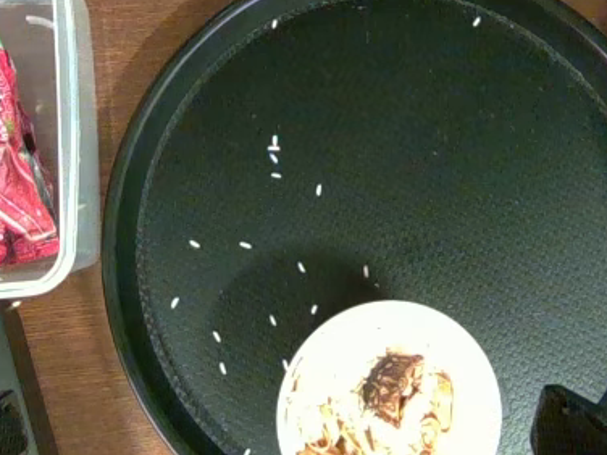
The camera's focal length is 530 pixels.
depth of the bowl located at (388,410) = 0.292 m
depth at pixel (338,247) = 0.324 m
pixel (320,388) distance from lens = 0.286 m
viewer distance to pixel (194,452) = 0.293 m
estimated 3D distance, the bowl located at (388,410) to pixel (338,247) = 0.099 m
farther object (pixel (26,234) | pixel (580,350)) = pixel (580,350)
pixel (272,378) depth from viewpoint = 0.314 m
